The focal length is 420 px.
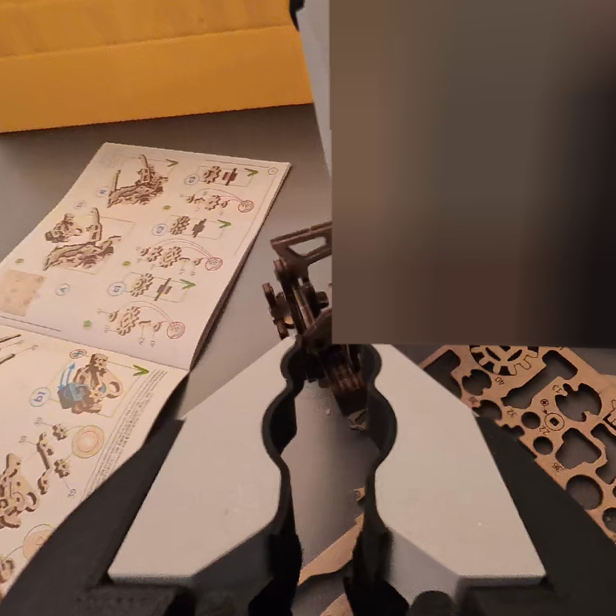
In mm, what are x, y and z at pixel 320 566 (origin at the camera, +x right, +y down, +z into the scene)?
(5, 101, 146)

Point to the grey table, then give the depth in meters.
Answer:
(268, 135), 0.312 meters

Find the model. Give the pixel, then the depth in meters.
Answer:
(301, 297), 0.160 meters

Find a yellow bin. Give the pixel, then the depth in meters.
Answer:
[79, 10], 0.282 meters

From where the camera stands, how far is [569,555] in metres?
0.06

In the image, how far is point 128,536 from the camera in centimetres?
6.6

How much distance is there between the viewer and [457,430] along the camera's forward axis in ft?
0.28

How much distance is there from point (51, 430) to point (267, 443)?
15.7cm

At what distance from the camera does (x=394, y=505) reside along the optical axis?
0.225 ft

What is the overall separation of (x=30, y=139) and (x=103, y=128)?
2.19 inches

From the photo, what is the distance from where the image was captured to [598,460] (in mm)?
151

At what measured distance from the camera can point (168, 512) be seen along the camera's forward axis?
71 millimetres

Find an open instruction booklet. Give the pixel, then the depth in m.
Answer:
[79, 335], 0.233 m

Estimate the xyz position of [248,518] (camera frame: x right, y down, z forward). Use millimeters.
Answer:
(-10, 37, 68)

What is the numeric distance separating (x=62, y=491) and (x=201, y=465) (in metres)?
0.14

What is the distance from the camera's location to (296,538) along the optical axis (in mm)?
154

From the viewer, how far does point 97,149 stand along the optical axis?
33.2 cm
